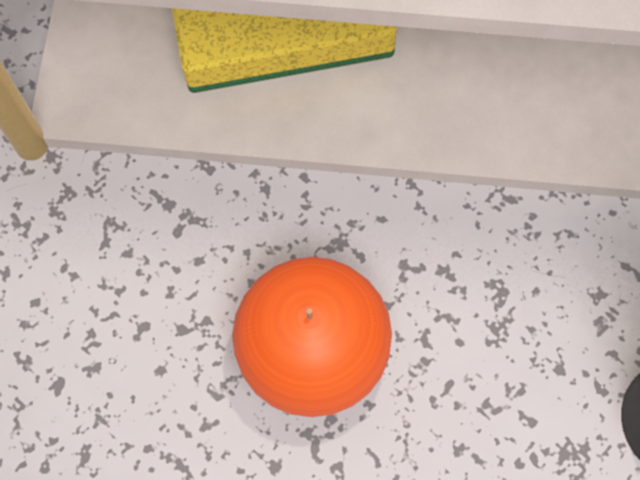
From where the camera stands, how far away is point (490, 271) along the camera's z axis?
1.949 ft

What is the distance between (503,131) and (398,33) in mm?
78

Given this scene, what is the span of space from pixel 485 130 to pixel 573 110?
0.047m

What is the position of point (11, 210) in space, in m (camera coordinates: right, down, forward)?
(-0.161, -0.015, 0.611)

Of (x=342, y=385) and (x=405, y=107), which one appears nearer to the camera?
(x=342, y=385)

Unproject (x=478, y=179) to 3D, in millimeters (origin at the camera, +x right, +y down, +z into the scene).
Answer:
(82, -31, 603)

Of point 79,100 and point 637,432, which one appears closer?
point 637,432

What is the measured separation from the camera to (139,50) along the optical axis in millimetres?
627

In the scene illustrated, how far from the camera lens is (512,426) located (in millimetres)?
568

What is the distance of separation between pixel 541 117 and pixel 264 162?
0.479 feet

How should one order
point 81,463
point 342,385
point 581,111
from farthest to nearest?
1. point 581,111
2. point 81,463
3. point 342,385

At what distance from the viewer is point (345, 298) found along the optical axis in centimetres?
52.3

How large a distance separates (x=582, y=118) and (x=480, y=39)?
69 millimetres

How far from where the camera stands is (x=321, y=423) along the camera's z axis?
1.873 feet

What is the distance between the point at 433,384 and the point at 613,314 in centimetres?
9.7

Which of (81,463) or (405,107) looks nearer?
(81,463)

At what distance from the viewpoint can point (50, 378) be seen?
22.89 inches

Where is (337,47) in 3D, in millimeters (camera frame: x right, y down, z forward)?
(9, -98, 599)

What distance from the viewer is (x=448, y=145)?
605mm

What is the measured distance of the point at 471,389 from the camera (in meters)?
0.575

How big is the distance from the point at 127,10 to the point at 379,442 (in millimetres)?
268

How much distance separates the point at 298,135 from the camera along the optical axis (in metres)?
0.609

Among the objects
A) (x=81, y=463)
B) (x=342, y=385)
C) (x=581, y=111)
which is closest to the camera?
(x=342, y=385)
